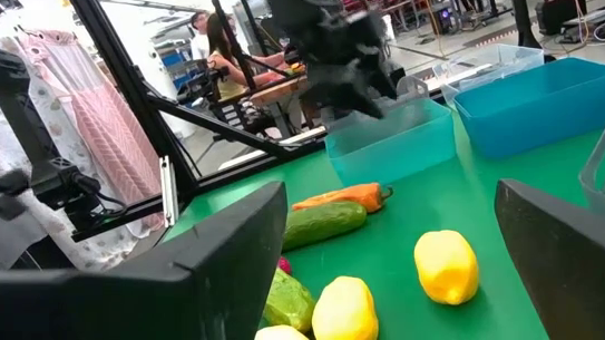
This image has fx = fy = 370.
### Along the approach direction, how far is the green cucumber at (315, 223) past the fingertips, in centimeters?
Approximately 29.3 centimeters.

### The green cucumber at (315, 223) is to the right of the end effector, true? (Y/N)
N

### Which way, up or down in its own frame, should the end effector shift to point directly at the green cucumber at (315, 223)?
Go down.

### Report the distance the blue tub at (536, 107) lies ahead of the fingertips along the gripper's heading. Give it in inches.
14.6 inches or so.

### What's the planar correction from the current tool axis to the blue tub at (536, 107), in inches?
You'd move 9.1 inches to the right and 2.8 inches down.

